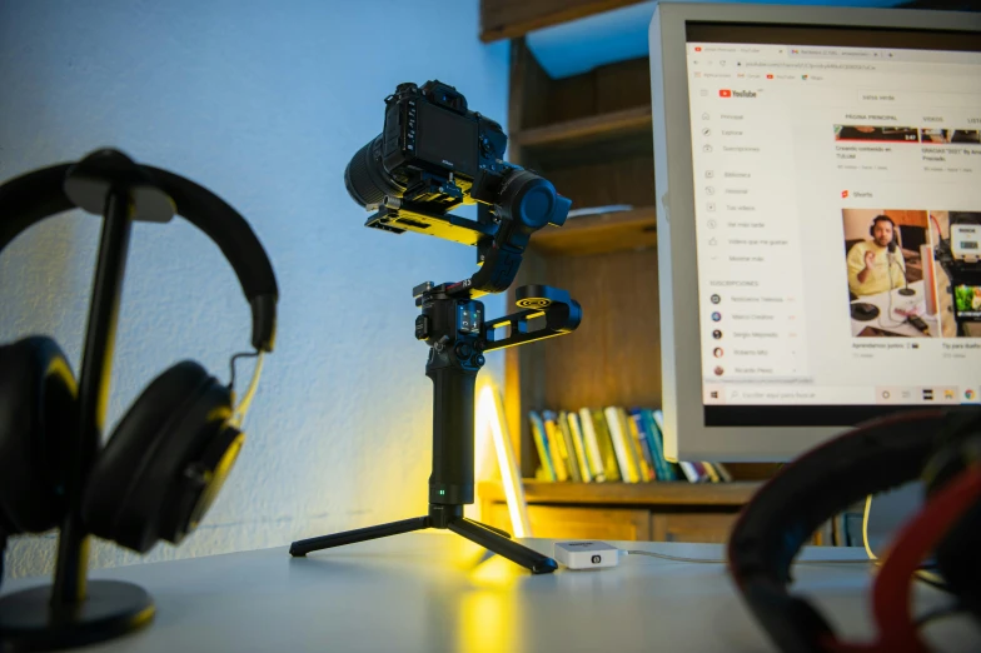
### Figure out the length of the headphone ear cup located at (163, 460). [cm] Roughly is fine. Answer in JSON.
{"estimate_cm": 10}

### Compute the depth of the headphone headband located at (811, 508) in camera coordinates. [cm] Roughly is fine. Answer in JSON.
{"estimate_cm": 34}

